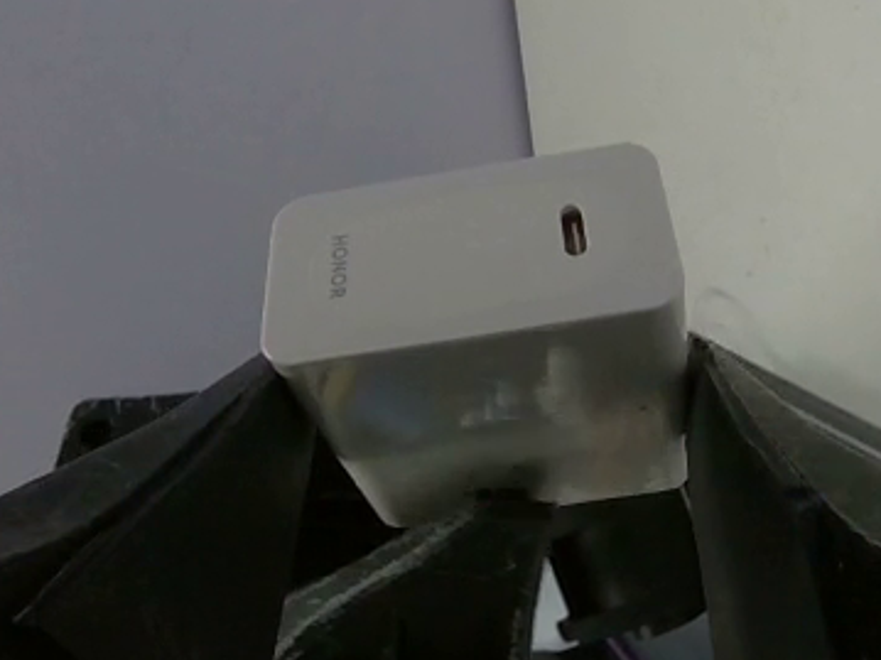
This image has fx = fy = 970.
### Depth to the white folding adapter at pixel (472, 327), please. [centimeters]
I'd estimate 12.1 centimeters.

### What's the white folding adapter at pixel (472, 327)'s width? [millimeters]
Around 52 millimeters, I'd say.

